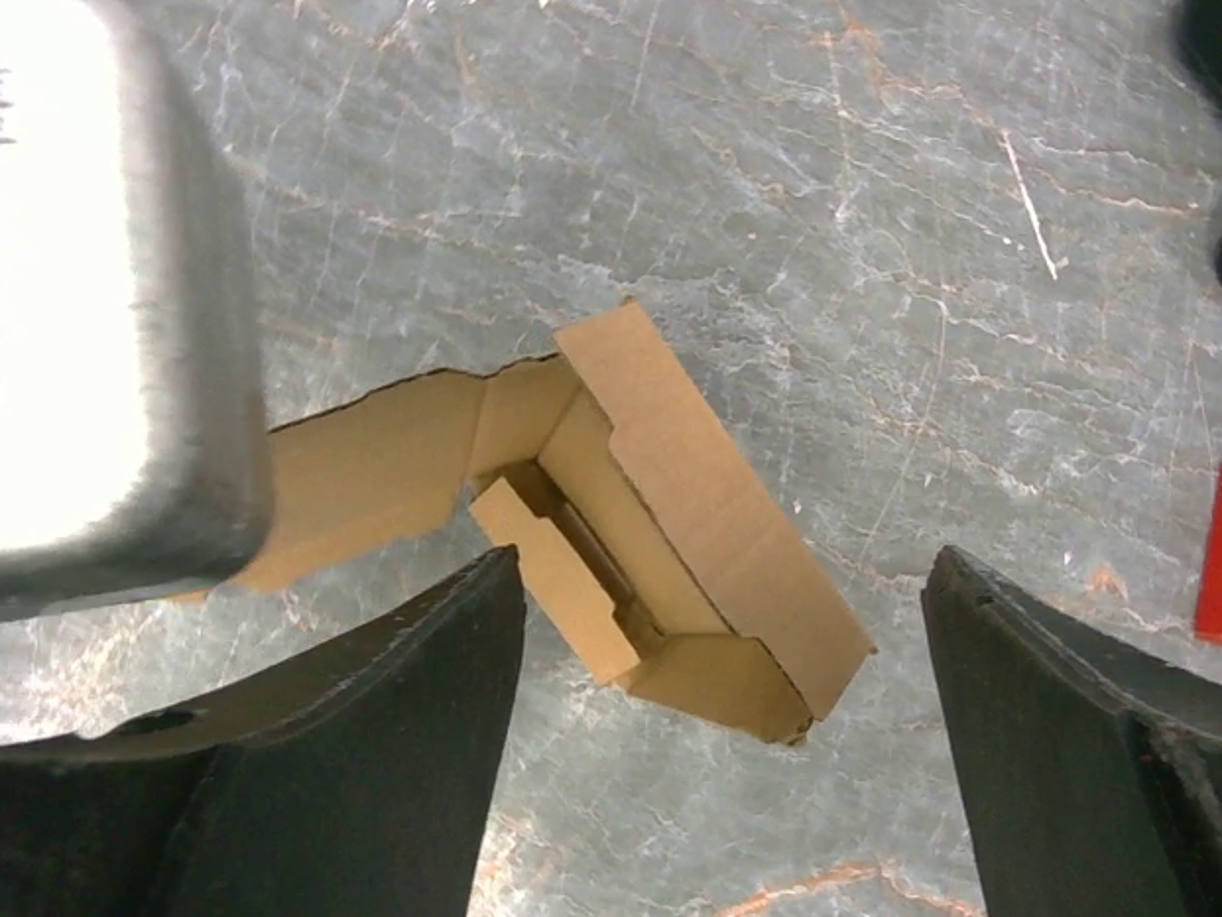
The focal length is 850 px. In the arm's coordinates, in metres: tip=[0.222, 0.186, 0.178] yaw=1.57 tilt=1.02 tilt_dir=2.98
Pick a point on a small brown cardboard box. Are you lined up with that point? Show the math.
Small brown cardboard box: pixel (709, 563)
Going straight down, the gripper lands at: (714, 564)
Error right in the picture ≈ -0.002 m
Error up in the picture ≈ 0.000 m
Picture right, in the arm's axes = (cos(yaw), sin(yaw)) = (cos(1.57), sin(1.57)) = (0.001, 1.000)
Picture up, in the arm's axes = (-sin(yaw), cos(yaw)) = (-1.000, 0.001)
Move = error right · picture right + error up · picture up = -0.002 · (0.001, 1.000) + 0.000 · (-1.000, 0.001) = (0.000, -0.002) m
Target = tip + move = (0.222, 0.186) + (0.000, -0.002) = (0.222, 0.184) m
Length of the move = √(0.000² + (-0.002)²) = 0.002 m
Lined up (within 0.02 m)? 0.002 < 0.02, so yes
